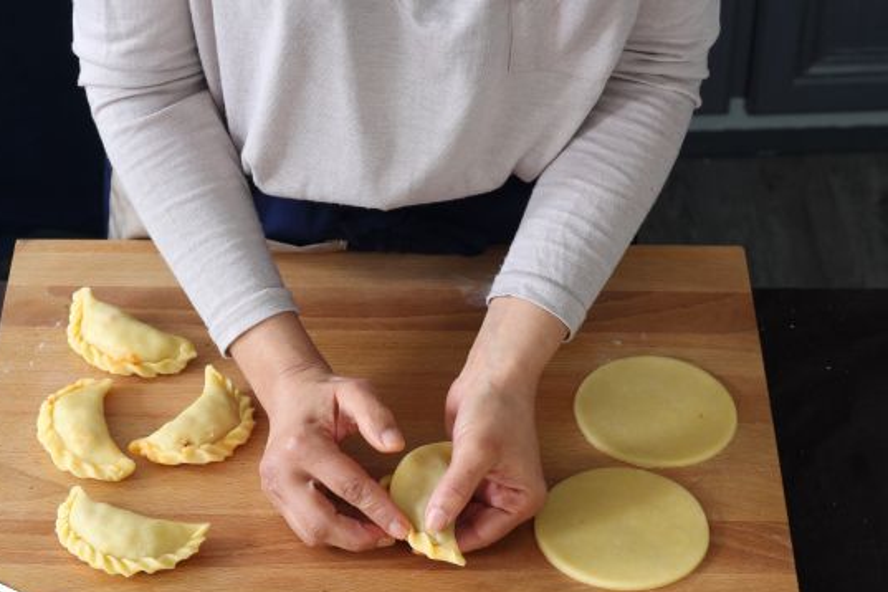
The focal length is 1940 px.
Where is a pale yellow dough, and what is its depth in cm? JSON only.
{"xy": [622, 529], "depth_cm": 130.8}
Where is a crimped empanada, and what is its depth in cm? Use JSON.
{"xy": [123, 536], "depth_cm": 128.5}
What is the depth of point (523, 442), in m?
1.299
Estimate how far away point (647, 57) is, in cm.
138.1
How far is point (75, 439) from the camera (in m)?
1.340
